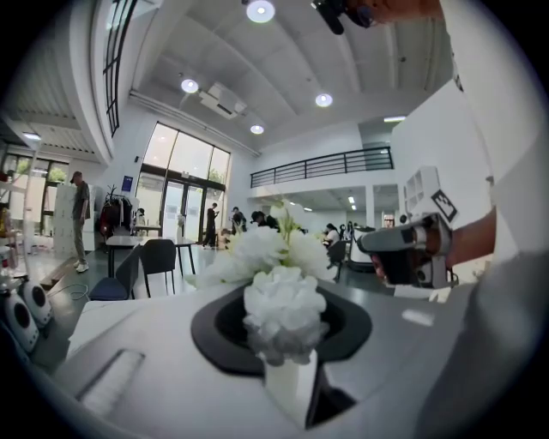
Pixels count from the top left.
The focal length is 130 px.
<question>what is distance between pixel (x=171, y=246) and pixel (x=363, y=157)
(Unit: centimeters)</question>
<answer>530.0 cm</answer>
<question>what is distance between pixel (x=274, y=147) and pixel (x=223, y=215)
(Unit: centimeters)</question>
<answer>400.9 cm</answer>
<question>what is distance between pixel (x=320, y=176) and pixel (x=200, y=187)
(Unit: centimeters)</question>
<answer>462.1 cm</answer>
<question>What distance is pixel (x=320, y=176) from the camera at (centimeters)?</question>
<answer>439.1 cm</answer>
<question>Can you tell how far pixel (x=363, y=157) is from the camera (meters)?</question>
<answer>3.624 m</answer>
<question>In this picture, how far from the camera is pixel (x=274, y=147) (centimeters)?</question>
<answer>581.4 cm</answer>
